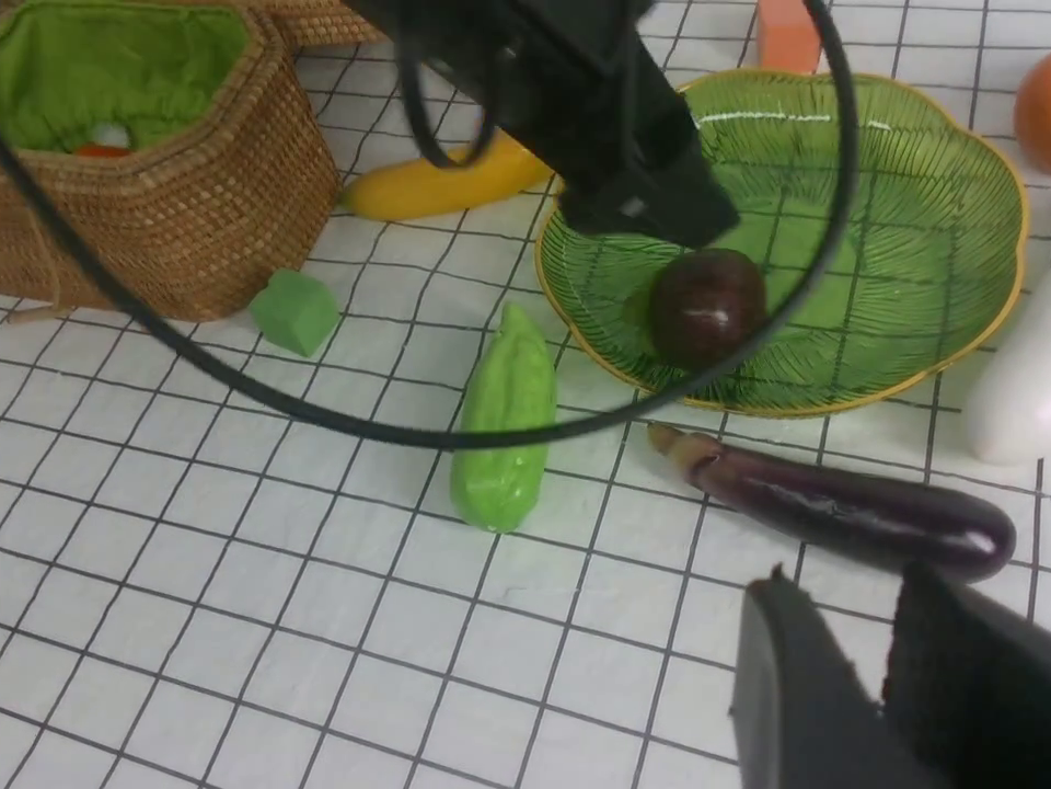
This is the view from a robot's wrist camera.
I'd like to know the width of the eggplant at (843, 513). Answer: Looks like 36 millimeters.
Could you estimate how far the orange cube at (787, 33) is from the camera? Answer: Somewhere near 624 millimeters.
